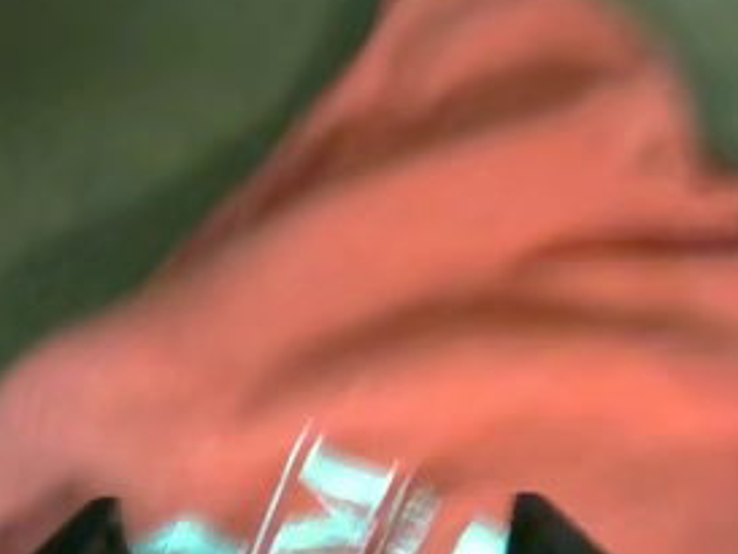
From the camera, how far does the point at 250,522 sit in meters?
0.226

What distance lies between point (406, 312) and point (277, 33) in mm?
96

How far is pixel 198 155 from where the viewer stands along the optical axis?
0.251m

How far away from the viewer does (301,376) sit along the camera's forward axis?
22.8 centimetres

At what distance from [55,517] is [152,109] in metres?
0.116

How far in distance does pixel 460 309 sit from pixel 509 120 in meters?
0.054

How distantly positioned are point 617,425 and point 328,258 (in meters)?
0.091

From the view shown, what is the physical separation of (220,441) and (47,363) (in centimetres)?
4.8

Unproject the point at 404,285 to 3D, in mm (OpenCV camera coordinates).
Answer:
(9, 2, 234)

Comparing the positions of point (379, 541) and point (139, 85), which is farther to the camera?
point (139, 85)

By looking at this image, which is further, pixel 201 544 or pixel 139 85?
pixel 139 85

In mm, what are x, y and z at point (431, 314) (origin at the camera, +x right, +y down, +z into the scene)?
(16, 10, 234)

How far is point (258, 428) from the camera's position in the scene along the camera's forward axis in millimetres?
226

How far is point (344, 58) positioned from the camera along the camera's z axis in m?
0.263

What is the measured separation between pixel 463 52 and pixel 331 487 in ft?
0.407

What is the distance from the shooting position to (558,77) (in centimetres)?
24.3

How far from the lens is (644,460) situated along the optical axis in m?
0.243

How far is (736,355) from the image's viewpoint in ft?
0.830

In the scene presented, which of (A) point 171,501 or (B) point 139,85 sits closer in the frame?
(A) point 171,501

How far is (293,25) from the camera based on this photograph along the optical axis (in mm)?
264

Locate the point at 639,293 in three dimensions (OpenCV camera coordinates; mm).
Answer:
(74, 4, 246)
